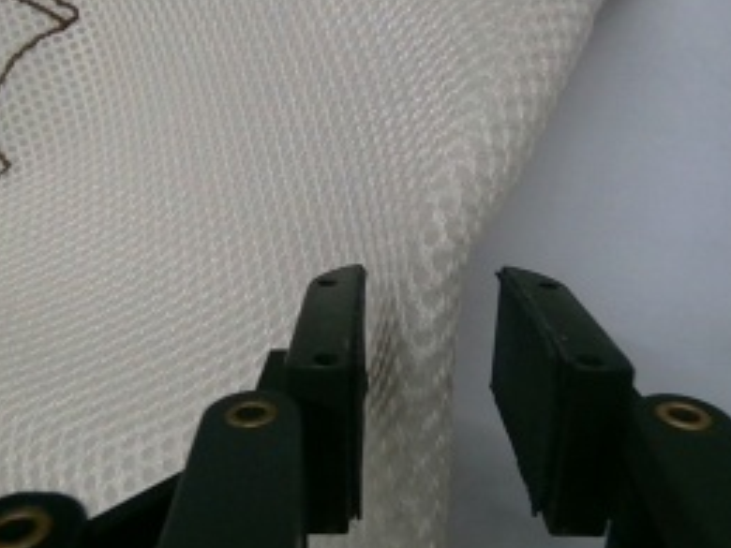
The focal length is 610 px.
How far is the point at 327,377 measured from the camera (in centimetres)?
7.5

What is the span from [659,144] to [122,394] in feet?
0.486

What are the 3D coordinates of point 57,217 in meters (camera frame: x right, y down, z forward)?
(-0.091, -0.016, 0.182)

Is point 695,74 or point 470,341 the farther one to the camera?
point 695,74

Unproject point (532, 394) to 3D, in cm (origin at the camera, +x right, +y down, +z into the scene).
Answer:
(2.3, 1.6, 8.2)

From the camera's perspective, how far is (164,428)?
0.129m

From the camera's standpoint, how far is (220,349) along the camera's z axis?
0.143m

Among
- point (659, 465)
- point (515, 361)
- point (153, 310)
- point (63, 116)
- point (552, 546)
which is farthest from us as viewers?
point (63, 116)

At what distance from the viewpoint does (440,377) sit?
0.097 metres

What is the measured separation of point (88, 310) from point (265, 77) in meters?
0.082

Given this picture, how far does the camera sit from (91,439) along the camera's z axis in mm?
129

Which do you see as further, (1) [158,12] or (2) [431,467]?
(1) [158,12]

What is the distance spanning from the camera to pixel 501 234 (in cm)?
15.3

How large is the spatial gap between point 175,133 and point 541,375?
0.142m

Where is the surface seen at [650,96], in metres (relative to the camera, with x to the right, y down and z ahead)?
(0.079, -0.049, 0.170)

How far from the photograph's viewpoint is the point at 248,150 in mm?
174

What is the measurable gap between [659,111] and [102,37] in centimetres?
16.9

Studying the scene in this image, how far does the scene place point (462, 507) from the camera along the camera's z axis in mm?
121

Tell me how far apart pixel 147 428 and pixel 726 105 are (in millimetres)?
167

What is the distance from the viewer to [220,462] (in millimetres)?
63

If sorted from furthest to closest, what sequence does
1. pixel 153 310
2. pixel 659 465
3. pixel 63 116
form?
pixel 63 116 → pixel 153 310 → pixel 659 465
